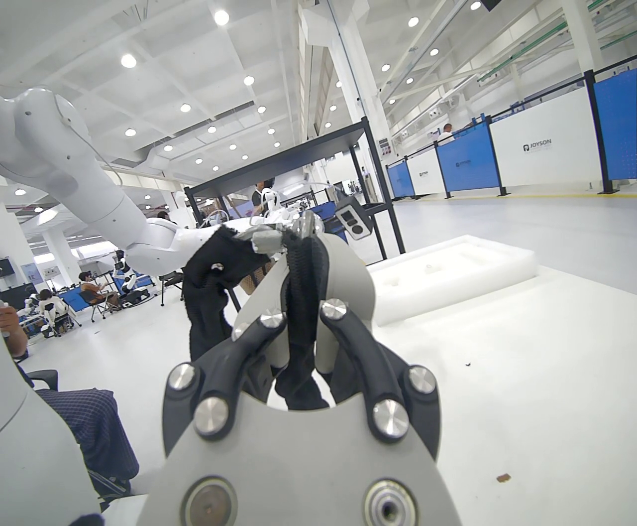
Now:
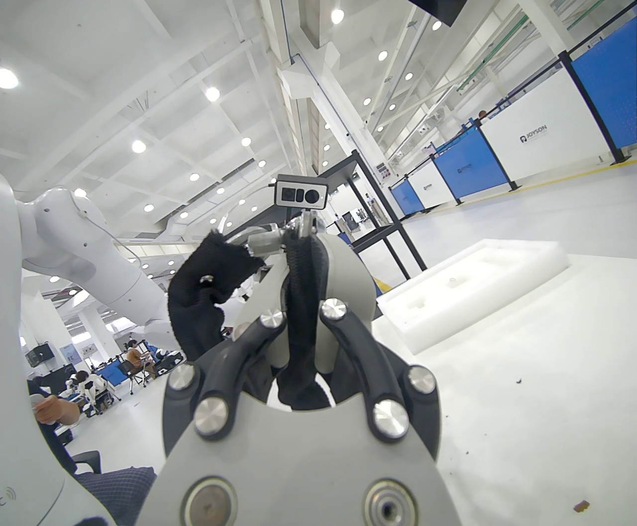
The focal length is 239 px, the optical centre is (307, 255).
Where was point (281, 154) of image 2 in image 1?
[284, 104]
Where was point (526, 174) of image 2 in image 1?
[518, 183]
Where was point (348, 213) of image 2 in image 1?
[340, 183]
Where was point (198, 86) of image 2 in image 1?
[207, 5]
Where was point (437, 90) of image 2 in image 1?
[458, 75]
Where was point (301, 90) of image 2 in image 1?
[319, 37]
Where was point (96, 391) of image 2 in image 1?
[56, 313]
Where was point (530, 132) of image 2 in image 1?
[534, 142]
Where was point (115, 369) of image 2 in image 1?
[76, 296]
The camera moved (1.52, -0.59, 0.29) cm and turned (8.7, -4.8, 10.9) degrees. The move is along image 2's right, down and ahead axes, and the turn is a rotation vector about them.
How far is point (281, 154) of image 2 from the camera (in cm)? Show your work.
In image 1: (284, 104)
Lens distortion: small
Without the rotation = (284, 104) rotated by (-8.7, 4.8, -10.9) degrees = (283, 156)
Shift in x = 283 - 281 = 2 px, too small to triangulate
Depth by eye ≈ 683.2 cm
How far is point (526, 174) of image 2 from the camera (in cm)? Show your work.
In image 1: (518, 183)
Lens distortion: too large to triangulate
Depth by eye ≈ 277.1 cm
